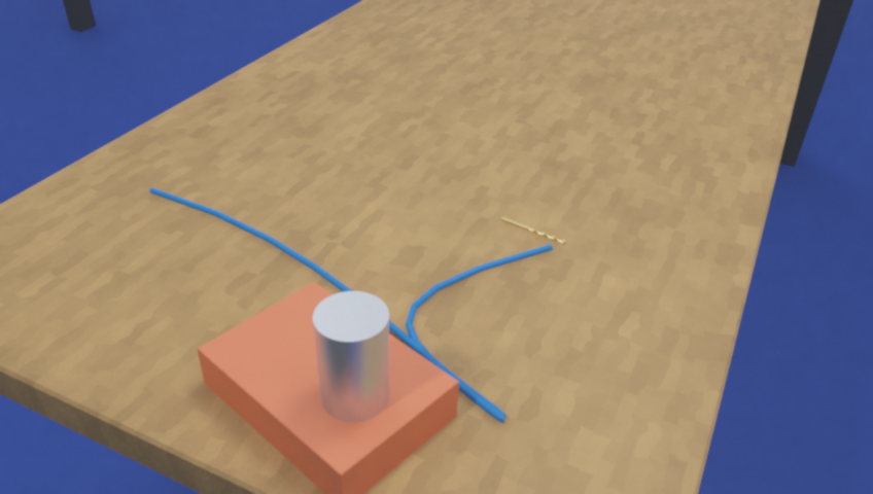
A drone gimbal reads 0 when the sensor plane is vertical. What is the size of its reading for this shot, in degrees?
37
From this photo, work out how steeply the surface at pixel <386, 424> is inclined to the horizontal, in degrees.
0
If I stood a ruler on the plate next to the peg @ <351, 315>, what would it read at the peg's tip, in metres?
0.056
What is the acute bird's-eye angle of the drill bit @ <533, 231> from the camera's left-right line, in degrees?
34
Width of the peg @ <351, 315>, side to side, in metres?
0.036
